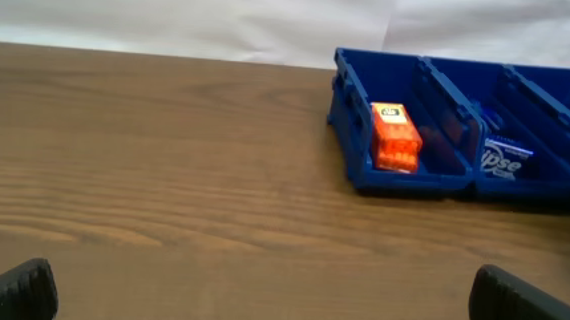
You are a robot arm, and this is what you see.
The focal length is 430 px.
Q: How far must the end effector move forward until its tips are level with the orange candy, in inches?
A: 11.5 inches
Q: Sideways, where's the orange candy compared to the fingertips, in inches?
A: right: 4.5 inches
